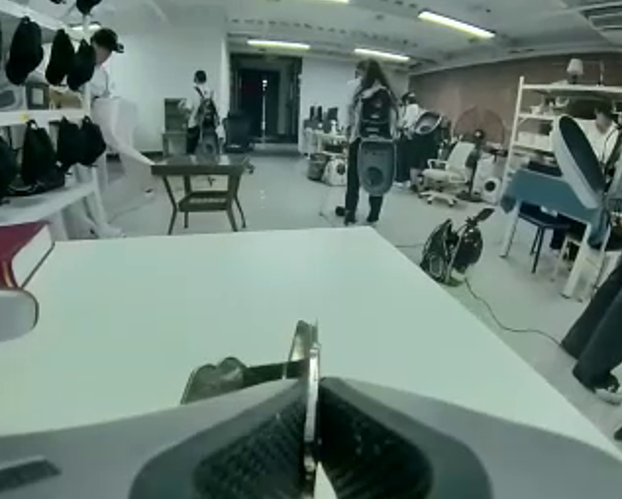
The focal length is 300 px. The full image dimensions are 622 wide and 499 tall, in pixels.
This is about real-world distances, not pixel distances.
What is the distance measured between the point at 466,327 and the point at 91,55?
187.3 cm

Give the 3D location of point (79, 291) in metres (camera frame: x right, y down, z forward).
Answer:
(-0.288, 0.056, 0.317)

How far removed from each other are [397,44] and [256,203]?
409.6 centimetres

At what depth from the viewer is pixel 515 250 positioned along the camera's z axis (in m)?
2.461

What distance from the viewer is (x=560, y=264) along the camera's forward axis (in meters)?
2.008

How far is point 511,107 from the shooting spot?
3.846 meters

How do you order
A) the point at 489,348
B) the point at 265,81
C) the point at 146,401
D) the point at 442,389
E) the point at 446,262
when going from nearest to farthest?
the point at 146,401 < the point at 442,389 < the point at 489,348 < the point at 446,262 < the point at 265,81

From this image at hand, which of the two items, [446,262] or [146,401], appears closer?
[146,401]

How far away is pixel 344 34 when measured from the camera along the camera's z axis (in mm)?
4477

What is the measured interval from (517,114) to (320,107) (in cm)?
318.8

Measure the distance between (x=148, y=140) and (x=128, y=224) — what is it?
2538 millimetres

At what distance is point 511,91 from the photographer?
149.35 inches

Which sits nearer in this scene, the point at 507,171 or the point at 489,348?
the point at 489,348

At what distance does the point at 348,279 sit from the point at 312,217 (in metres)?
2.632

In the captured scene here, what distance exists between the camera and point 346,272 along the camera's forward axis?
0.417 meters

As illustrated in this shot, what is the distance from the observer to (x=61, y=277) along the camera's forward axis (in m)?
0.337

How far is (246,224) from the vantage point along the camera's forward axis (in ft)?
8.859

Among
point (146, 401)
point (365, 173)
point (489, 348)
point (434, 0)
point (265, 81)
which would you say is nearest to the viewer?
point (146, 401)

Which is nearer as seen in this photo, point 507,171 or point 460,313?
point 460,313

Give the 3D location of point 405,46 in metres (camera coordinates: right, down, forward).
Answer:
(1.715, -3.710, 4.576)

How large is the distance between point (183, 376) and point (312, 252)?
0.896 ft

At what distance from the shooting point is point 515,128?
142.98 inches

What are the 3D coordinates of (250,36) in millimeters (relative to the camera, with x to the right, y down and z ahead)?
(-1097, -3719, 4428)
